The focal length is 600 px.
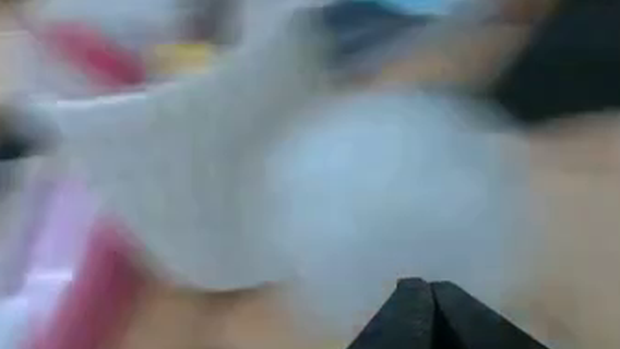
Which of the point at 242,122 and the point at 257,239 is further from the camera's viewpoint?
the point at 257,239

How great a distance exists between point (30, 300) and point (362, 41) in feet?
0.747

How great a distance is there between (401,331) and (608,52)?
7.8 cm

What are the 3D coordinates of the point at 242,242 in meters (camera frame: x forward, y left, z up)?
(0.251, 0.027, -0.029)

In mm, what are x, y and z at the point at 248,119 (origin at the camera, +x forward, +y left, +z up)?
(213, 21, 19)

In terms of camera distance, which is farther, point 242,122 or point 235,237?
point 235,237

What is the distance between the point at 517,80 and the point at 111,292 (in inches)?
8.75

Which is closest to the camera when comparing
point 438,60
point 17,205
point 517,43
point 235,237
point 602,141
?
point 517,43

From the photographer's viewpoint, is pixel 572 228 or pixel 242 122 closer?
pixel 242 122

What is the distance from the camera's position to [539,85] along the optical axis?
0.417ft

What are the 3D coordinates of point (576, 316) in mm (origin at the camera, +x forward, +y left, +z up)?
(223, -104, -55)

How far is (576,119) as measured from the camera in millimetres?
135

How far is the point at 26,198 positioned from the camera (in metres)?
0.329

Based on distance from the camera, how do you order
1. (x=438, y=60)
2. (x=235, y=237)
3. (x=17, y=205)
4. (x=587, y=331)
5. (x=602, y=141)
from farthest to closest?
(x=438, y=60) → (x=17, y=205) → (x=602, y=141) → (x=235, y=237) → (x=587, y=331)

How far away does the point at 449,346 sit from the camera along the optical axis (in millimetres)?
83

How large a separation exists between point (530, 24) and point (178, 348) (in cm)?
20.8

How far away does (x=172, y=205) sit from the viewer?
232 millimetres

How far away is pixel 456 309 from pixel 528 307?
16.1 cm

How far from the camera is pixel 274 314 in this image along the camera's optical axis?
0.874 feet

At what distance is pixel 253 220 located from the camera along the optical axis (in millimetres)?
243

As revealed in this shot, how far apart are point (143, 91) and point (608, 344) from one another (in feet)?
0.614

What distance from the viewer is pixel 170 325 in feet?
0.916

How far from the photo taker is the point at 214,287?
27.4cm
